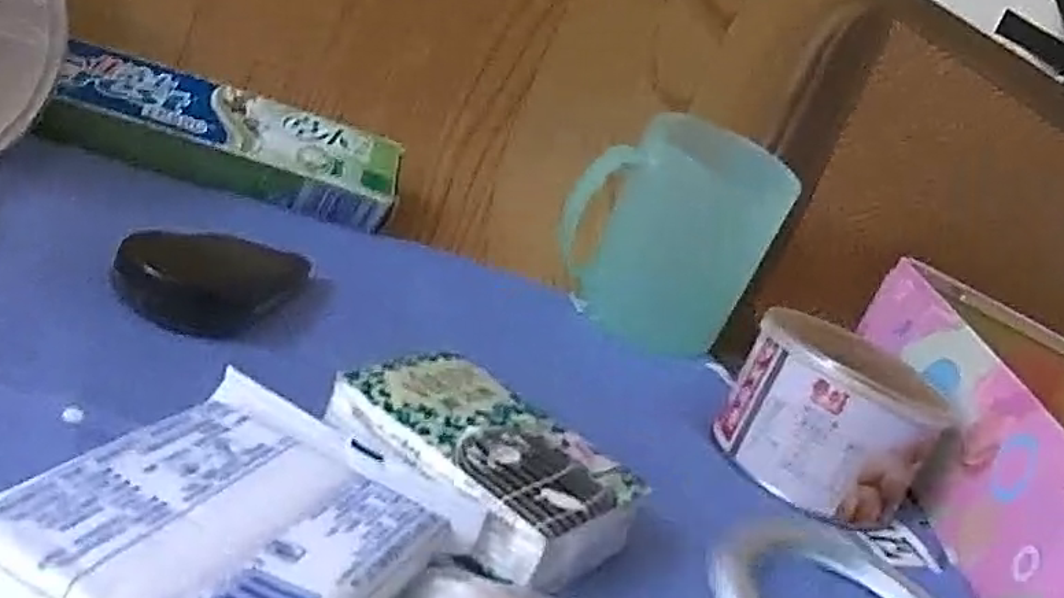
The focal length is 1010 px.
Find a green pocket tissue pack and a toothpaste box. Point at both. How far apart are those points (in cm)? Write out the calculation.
Green pocket tissue pack: at (497, 469), depth ~ 23.6 cm
Toothpaste box: at (222, 128), depth ~ 39.4 cm
Gap across the image ~ 18.8 cm
Depth gap = 39.4 - 23.6 = 15.8 cm
Total distance = sqrt(gap across the image**2 + depth gap**2) = sqrt(18.8**2 + 15.8**2) = 24.6 cm
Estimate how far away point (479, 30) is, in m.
0.479
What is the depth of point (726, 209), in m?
0.451
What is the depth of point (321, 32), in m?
0.454
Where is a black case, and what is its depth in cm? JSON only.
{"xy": [214, 276], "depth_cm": 28.4}
